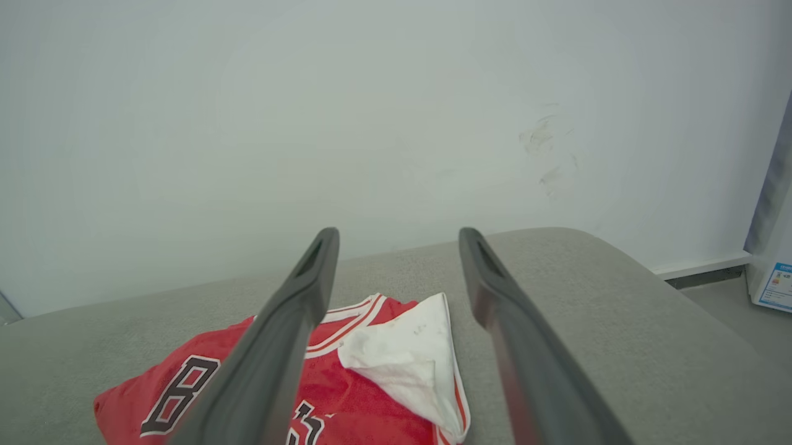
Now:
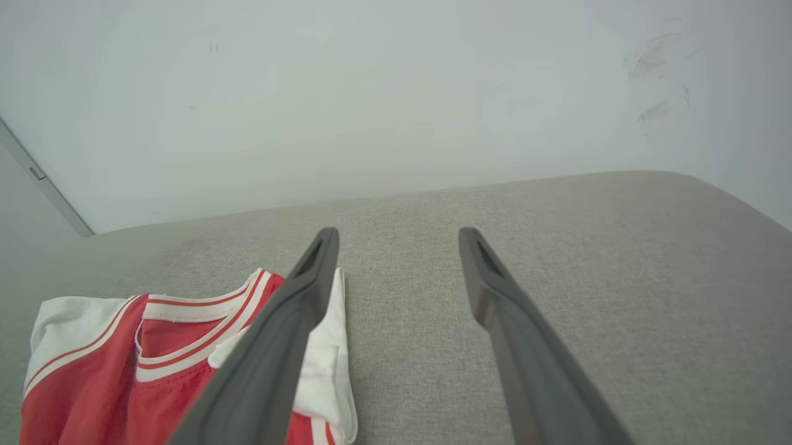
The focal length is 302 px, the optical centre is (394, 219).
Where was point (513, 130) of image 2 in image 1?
[438, 196]
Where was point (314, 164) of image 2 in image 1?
[259, 235]
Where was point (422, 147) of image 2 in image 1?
[361, 214]
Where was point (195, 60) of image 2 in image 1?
[141, 144]
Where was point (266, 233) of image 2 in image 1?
[205, 310]
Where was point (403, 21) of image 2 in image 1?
[335, 111]
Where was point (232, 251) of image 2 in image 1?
[169, 332]
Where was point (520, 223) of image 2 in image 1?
[436, 285]
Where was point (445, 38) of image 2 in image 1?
[372, 124]
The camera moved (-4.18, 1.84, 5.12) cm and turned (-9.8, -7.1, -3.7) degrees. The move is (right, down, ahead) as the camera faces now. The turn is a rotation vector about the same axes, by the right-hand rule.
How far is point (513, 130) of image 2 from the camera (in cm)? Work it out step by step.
Match in image 1: (438, 196)
Lens distortion: small
With the camera's turn undone = (438, 196) rotated by (9.8, 7.1, 3.7) degrees = (482, 146)
Shift in x = 482 − 513 = -31 px
Pixels from centre = 482 − 394 = 88 px
Depth = (focal length × move right − pixels from centre × move ahead) / shift = (302 × (-4.18) − 88 × 5.12) / (-31) = (-1262.36 − 450.56) / (-31) = -1712.92 / (-31) = 55.3 cm
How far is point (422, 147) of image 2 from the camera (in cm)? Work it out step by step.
Match in image 1: (361, 214)
Lens distortion: small
With the camera's turn undone = (361, 214) rotated by (9.8, 7.1, 3.7) degrees = (400, 161)
Shift in x = 400 − 422 = -22 px
Pixels from centre = 400 − 394 = 6 px
Depth = (focal length × move right − pixels from centre × move ahead) / shift = (302 × (-4.18) − 6 × 5.12) / (-22) = (-1262.36 − 30.72) / (-22) = -1293.08 / (-22) = 58.8 cm
